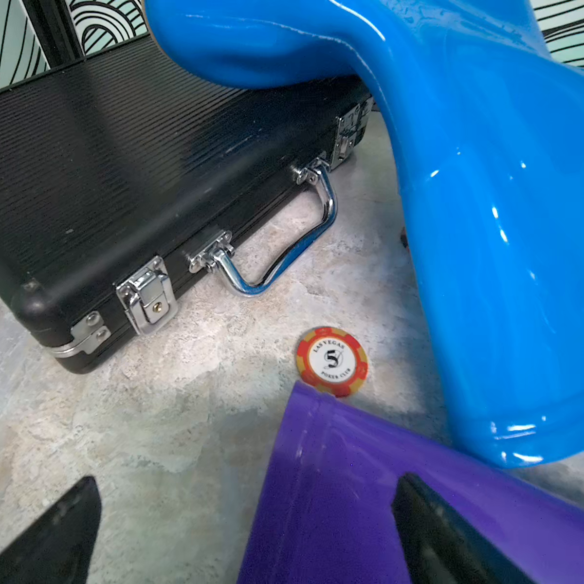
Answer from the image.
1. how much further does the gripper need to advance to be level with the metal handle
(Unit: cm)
11.9 cm.
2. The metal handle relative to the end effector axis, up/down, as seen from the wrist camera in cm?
2.0 cm up.
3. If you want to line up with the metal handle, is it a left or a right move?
Left.
